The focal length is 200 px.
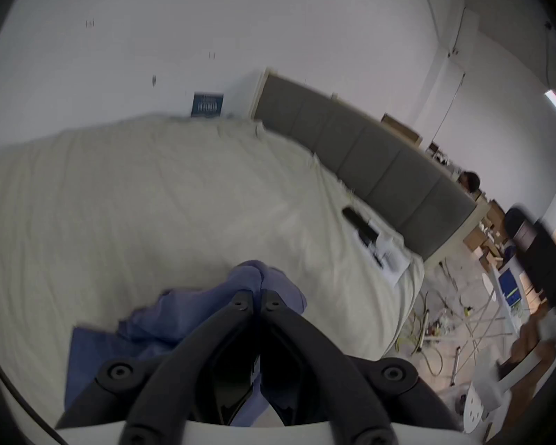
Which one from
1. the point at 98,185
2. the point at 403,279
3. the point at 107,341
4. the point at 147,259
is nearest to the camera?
the point at 107,341

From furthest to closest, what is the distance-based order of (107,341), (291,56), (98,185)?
(291,56) → (98,185) → (107,341)

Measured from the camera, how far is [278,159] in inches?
28.48

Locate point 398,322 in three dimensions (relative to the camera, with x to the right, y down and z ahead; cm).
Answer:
(32.4, 26.9, 42.8)

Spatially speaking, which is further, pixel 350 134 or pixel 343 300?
pixel 350 134

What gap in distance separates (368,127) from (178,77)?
0.876 m

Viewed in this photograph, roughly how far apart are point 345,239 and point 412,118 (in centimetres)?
418.3

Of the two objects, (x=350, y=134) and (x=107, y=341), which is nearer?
(x=107, y=341)

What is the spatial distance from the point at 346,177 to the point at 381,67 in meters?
1.951

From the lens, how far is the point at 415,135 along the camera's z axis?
2.183 m

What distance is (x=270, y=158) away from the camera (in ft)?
2.322

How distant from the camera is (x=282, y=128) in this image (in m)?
0.885

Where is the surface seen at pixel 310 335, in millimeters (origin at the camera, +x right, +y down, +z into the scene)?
(14, 45, 71)

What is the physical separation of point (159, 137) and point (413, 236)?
95.9 centimetres

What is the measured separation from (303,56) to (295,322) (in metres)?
1.479

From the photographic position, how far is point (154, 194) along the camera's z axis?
401mm

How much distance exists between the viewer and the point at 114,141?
474 millimetres

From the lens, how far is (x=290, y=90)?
801 millimetres

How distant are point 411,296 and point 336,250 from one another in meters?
0.300

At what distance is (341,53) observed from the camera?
3.755 feet

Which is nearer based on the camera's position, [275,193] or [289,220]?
[289,220]

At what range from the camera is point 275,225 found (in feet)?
1.588

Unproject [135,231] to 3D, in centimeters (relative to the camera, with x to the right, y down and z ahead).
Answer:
(-27.8, 2.3, 32.2)
